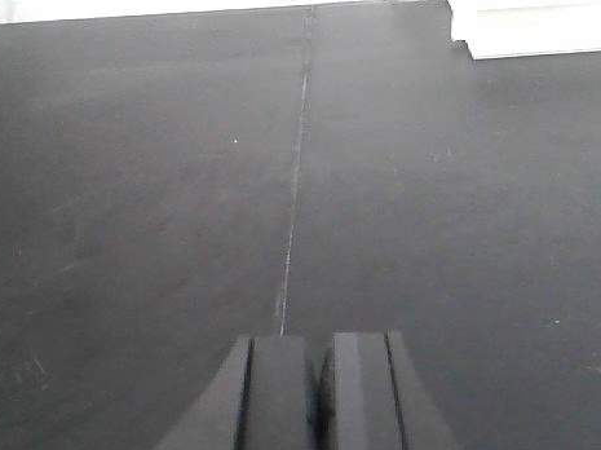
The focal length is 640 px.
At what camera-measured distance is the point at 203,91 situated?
22.97 inches

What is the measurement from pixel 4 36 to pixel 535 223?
0.650 meters

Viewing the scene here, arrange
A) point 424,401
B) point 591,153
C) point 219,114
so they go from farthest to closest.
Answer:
point 219,114, point 591,153, point 424,401

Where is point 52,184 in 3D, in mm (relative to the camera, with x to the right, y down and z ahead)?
(-179, -30, 467)

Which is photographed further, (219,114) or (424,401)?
(219,114)

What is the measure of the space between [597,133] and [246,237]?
0.871 ft

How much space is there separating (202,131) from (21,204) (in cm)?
14.7

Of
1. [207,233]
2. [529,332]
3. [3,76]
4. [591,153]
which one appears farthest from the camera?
[3,76]

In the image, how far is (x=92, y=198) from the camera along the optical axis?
0.447 metres

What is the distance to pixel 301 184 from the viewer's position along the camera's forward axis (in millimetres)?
439

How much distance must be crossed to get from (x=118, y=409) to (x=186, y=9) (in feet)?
1.958

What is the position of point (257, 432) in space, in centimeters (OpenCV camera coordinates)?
(-0.6, 2.9, 8.9)

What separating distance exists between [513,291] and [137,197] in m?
0.255

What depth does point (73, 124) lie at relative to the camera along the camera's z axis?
0.546m

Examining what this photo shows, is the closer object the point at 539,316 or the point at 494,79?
the point at 539,316

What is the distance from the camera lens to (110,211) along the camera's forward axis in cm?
43.3

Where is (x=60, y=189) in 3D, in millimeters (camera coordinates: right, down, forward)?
(-171, -25, 461)

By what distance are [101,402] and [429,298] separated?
170 mm

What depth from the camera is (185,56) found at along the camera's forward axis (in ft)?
2.161

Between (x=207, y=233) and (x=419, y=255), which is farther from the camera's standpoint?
(x=207, y=233)

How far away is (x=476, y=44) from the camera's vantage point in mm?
575

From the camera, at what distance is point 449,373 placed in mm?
295

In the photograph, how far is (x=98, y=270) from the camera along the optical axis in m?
0.381
